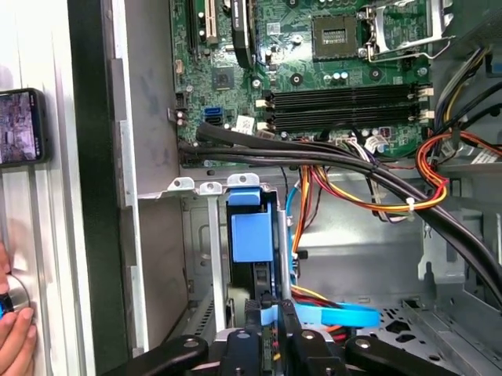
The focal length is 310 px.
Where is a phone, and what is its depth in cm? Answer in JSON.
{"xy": [20, 125], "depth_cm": 32.7}
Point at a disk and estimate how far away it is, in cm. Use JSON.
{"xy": [251, 236], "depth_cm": 16.8}
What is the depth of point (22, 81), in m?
0.337
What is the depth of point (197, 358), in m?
0.100
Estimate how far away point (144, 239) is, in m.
0.224
